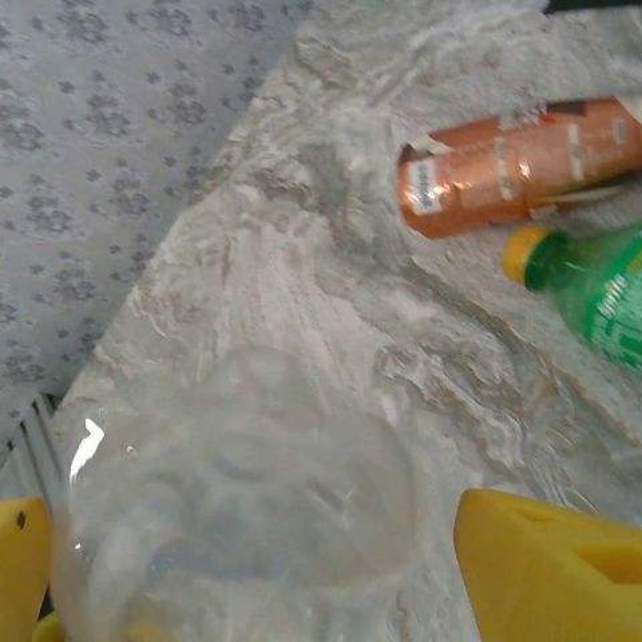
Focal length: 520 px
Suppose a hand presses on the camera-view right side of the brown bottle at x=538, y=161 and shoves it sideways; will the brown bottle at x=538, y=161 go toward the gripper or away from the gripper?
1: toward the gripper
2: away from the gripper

1

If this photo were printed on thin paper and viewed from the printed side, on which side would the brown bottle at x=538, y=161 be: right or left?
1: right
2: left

1

